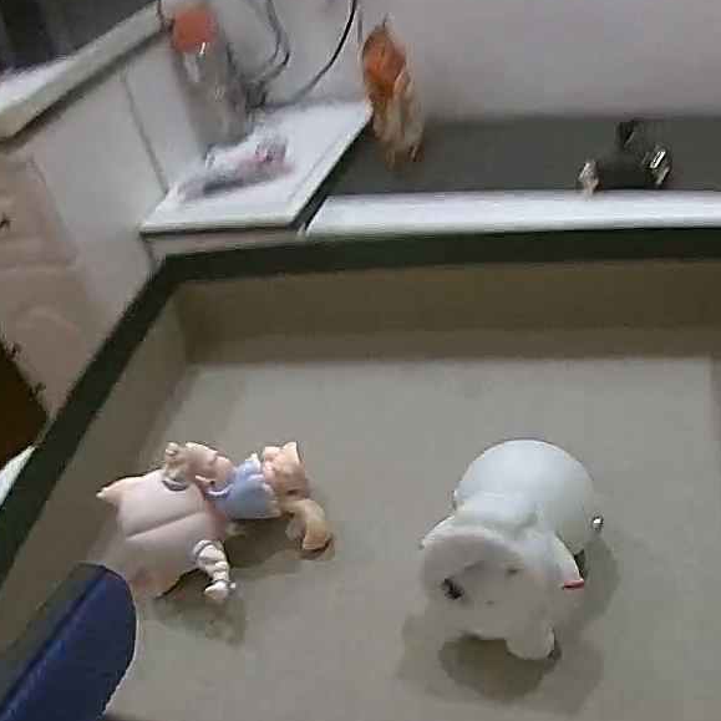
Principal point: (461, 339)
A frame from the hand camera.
Query: position of the pig figurine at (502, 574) wrt camera, x right, y down, z forward, units millimetres?
Result: (15, 61, 212)
Query: pos of the small bottle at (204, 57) relative to cam, x right, y down, z forward, in millimetres
Result: (-424, -521, 1214)
